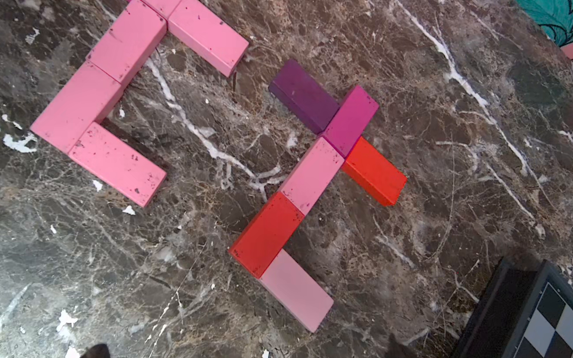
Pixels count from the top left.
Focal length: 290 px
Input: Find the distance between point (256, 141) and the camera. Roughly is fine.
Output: Estimated at 254 millimeters.
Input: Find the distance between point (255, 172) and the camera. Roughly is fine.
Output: Estimated at 250 millimeters.
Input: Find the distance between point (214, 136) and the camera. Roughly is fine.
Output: Estimated at 240 millimeters.
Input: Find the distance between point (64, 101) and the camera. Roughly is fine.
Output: Estimated at 187 millimeters.
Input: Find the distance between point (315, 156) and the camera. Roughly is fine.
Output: Estimated at 259 millimeters.
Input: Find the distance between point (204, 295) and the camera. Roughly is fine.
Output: Estimated at 218 millimeters.
